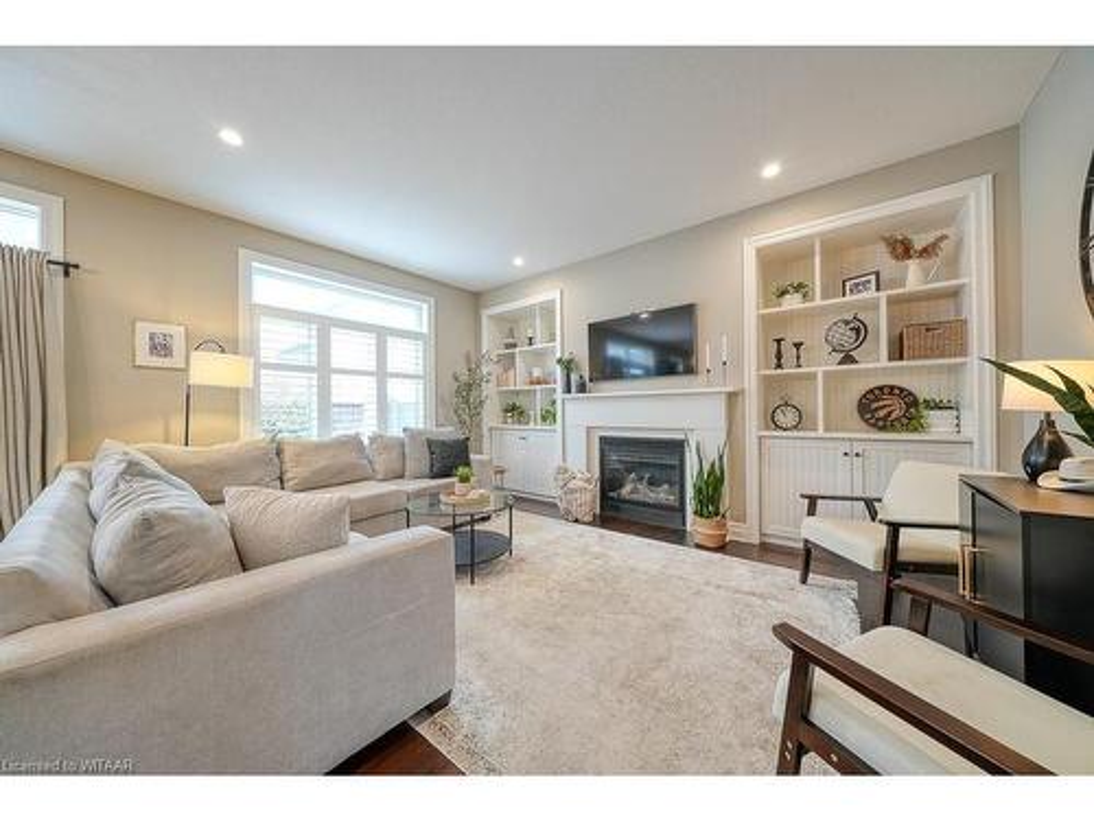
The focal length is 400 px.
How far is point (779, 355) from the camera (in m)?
3.258
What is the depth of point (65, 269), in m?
2.573
